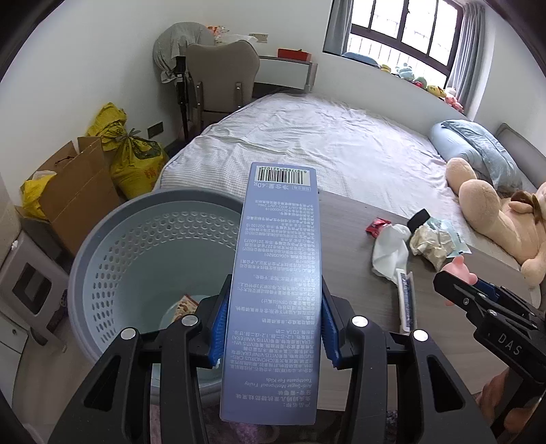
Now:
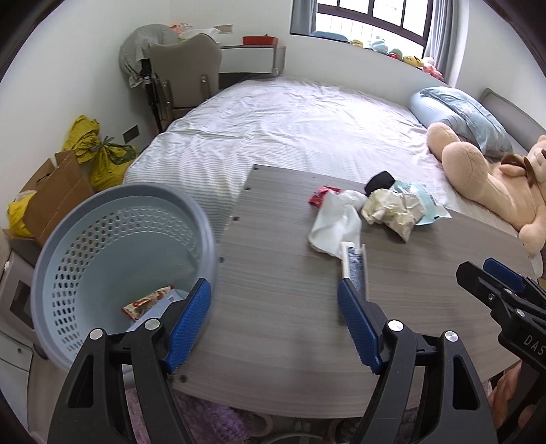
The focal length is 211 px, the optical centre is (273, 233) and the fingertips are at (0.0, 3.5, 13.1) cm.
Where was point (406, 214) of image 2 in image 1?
[440, 249]
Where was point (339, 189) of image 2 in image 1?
[389, 222]
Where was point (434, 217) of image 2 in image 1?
[459, 252]
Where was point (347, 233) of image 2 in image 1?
[399, 261]
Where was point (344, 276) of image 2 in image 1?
[400, 297]
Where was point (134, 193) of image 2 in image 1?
[189, 198]
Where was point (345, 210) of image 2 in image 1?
[397, 242]
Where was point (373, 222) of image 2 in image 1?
[416, 253]
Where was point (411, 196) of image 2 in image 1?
[444, 234]
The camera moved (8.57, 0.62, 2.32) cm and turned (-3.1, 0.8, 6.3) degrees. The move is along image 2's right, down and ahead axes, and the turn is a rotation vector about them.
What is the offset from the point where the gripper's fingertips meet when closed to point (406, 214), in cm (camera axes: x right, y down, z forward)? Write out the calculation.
In image 1: (440, 249)
Lens distortion: too large to triangulate
Depth: about 22.0 cm
Right of the camera: about 16.2 cm
Down from the camera: about -2.2 cm
From the fingertips = (right, down, depth) - fingertips = (16.2, -2.2, 22.0) - (0.0, 3.5, 13.1) = (16.2, -5.7, 8.9) cm
Would closing now pinch that exact spot? no
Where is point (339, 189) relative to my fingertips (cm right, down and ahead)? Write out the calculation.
In image 1: (389, 222)
Lens distortion: too large to triangulate
Depth: about 27.3 cm
Right of the camera: about 8.9 cm
Down from the camera: about -6.0 cm
From the fingertips = (right, down, depth) - fingertips = (8.9, -6.0, 27.3) - (0.0, 3.5, 13.1) = (8.9, -9.5, 14.2) cm
Would closing now pinch that exact spot? no
